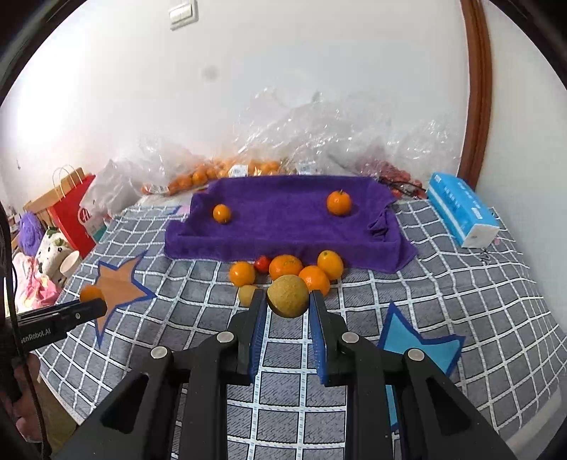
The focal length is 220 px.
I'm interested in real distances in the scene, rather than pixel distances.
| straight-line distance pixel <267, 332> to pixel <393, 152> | 0.479 m |
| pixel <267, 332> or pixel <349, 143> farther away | pixel <349, 143> |
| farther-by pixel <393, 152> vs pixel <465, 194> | 0.164 m |
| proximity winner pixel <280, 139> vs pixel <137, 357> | pixel <137, 357> |
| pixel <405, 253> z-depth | 0.280 m |
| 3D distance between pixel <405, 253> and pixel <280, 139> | 0.368 m |
